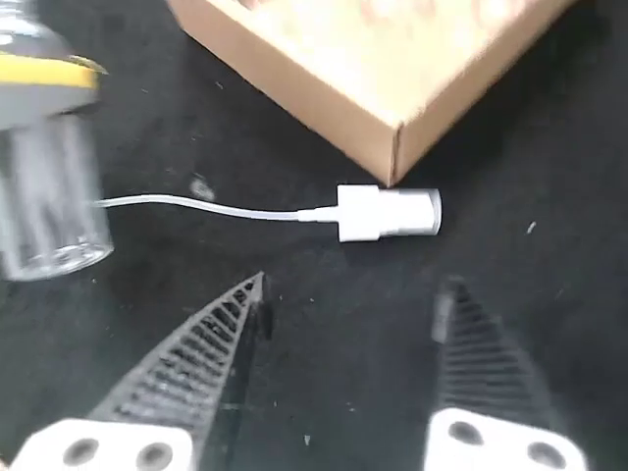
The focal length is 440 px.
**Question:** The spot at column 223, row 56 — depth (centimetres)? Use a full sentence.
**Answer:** The spot at column 223, row 56 appears at a camera distance of 24.2 centimetres.

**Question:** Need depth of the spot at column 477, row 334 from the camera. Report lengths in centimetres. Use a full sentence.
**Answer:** The spot at column 477, row 334 appears at a camera distance of 10.3 centimetres.

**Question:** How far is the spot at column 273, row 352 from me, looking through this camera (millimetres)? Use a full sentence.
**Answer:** The spot at column 273, row 352 is at a depth of 194 millimetres.

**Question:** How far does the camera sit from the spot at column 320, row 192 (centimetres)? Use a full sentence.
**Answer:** The spot at column 320, row 192 appears at a camera distance of 21.4 centimetres.

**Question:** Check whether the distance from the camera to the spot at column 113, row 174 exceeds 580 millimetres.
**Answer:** No

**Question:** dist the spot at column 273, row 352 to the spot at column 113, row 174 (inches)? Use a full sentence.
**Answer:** A straight line from the spot at column 273, row 352 to the spot at column 113, row 174 would be 5.0 inches long.

